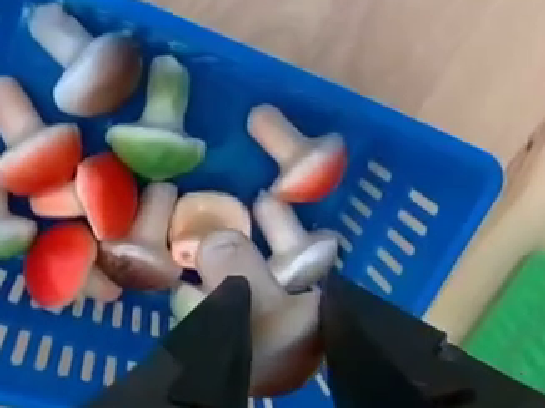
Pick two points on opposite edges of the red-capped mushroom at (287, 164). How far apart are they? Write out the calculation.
Physical span ≈ 2.0 cm
Edge pixels: (275, 194), (300, 134)
Span in the image = √((300 - 275)² + (194 - 134)²) = 65 px
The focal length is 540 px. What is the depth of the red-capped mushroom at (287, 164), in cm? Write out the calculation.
Depth = focal length · physical span / span in the image = 540 · 2.0 / 65 = 16.6 cm
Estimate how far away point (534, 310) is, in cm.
20.5
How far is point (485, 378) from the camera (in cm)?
6.5
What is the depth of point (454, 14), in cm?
18.2
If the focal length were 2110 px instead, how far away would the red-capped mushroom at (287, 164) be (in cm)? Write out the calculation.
Depth = focal length · physical span / span in the image = 2110 · 2.0 / 65 = 64.9 cm
